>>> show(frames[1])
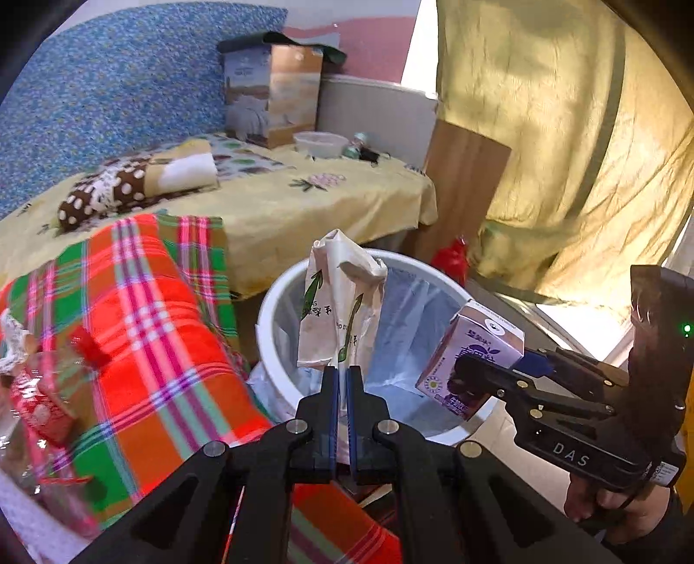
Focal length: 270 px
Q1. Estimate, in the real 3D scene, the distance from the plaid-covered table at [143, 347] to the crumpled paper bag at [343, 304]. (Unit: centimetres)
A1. 17.1 centimeters

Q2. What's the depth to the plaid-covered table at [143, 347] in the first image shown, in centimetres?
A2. 16.8 centimeters

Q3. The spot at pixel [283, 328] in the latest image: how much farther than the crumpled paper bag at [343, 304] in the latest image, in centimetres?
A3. 14.1 centimeters

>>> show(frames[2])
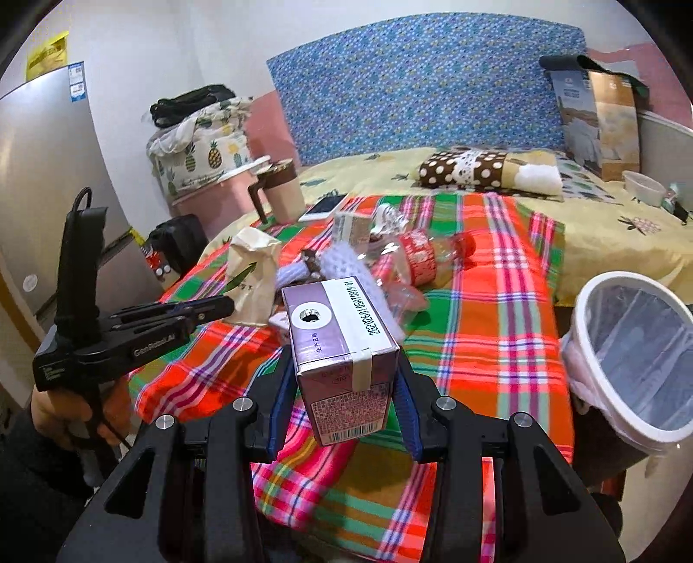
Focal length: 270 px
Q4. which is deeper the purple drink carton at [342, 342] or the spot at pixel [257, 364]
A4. The spot at pixel [257, 364]

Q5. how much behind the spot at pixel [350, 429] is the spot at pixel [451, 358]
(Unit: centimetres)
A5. 9.1 centimeters

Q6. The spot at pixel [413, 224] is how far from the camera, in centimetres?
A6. 41.0 centimeters

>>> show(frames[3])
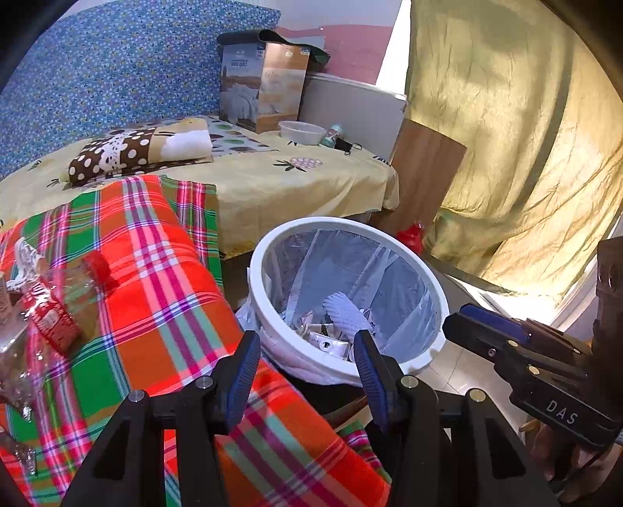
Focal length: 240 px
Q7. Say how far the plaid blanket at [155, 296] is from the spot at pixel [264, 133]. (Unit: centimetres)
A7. 107.6 centimeters

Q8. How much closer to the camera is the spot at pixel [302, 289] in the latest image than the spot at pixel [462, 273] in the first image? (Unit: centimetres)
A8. 56.7 centimeters

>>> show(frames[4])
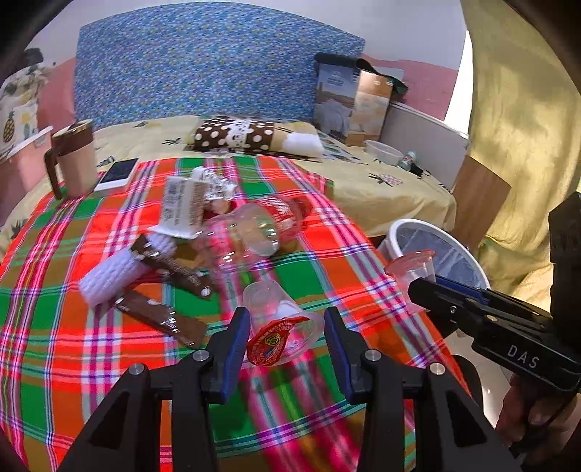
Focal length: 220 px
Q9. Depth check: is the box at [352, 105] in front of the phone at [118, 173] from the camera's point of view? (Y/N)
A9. N

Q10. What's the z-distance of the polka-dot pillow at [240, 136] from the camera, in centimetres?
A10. 68.5 centimeters

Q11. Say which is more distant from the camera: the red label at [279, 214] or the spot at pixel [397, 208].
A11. The spot at pixel [397, 208]

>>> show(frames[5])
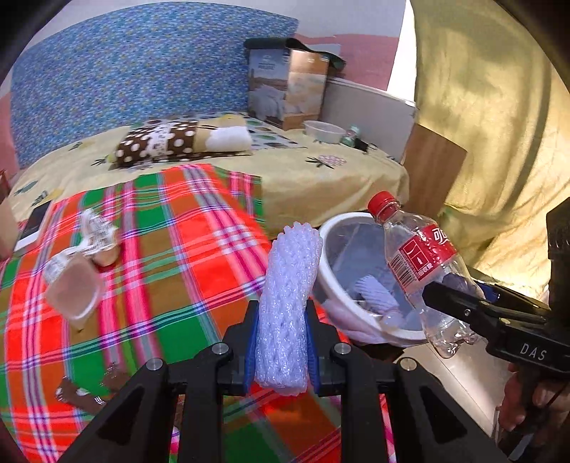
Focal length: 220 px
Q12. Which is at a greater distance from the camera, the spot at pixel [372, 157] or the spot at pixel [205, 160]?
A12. The spot at pixel [372, 157]

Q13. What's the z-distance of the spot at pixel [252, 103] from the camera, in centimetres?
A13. 117.9 centimeters

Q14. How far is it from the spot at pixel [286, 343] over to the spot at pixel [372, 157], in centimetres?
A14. 106.7 centimeters

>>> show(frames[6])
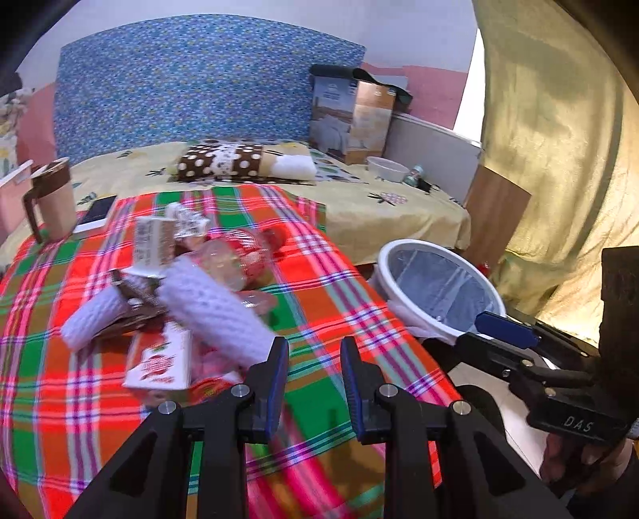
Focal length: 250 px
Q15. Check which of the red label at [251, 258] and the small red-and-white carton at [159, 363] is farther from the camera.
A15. The red label

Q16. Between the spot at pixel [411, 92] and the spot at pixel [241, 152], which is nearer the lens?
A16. The spot at pixel [241, 152]

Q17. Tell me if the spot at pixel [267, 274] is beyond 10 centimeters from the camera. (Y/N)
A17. Y

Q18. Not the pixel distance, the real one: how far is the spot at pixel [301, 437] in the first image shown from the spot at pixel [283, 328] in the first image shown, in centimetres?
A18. 19.8 centimeters

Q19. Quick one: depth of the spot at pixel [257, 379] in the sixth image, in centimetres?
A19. 8.5 centimeters

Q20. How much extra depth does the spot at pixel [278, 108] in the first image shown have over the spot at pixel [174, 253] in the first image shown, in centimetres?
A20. 51.2 centimeters

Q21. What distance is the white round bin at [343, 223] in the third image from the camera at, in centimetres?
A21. 34.8 centimeters

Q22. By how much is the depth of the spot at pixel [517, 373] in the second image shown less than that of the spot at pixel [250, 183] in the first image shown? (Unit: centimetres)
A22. 47.8 centimeters

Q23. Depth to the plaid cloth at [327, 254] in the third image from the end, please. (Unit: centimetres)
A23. 26.9 centimeters

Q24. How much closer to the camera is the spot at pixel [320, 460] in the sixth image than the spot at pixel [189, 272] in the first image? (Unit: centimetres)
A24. 23.3 centimeters

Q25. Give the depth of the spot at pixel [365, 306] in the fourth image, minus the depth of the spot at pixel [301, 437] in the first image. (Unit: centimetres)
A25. 14.7 centimeters

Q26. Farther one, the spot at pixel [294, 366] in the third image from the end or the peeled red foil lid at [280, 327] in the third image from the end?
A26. The spot at pixel [294, 366] in the third image from the end

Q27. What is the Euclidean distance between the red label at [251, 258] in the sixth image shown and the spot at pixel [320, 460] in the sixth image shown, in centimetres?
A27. 18.5 centimeters

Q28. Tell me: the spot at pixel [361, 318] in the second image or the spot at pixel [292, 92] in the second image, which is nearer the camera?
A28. The spot at pixel [361, 318] in the second image

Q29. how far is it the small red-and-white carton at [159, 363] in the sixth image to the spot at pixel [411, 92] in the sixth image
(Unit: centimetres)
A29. 167.9 centimeters

